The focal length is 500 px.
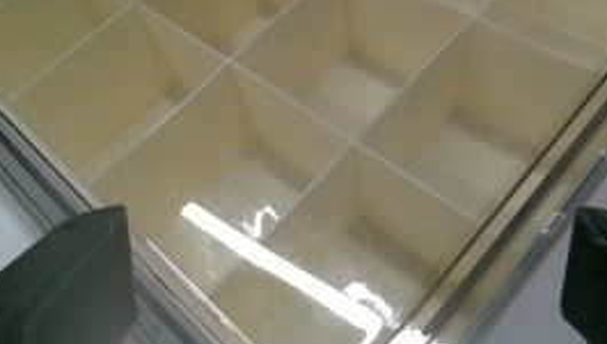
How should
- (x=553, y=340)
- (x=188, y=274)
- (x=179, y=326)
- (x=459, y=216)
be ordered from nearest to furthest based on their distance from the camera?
(x=179, y=326) < (x=459, y=216) < (x=553, y=340) < (x=188, y=274)

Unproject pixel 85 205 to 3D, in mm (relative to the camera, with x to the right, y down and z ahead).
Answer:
(-50, 8, 113)

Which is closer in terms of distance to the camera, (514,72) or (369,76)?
(514,72)

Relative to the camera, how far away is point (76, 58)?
19.3 cm

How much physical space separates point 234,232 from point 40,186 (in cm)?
8.2

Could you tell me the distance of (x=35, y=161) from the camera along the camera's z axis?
0.126 m

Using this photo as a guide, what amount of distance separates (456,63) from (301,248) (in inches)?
3.38

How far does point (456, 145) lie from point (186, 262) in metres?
0.115

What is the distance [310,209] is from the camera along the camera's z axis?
0.151 meters

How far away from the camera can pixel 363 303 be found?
0.170 metres

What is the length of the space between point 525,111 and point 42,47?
217 millimetres

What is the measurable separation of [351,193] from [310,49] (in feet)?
0.236

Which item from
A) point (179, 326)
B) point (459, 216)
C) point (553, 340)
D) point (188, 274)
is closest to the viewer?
point (179, 326)

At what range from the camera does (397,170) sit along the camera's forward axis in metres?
0.142

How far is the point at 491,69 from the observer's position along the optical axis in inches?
7.03

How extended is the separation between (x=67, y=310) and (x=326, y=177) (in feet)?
0.300

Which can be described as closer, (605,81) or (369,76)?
(605,81)

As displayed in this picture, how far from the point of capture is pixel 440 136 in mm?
201

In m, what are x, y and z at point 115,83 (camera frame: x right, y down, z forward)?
(-0.079, -0.037, 0.211)

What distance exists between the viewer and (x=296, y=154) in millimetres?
192

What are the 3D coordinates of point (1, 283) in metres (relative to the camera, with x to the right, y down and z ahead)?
(-0.040, 0.015, 0.065)

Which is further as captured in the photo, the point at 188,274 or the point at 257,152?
the point at 257,152

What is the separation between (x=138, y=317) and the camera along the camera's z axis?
0.297 ft
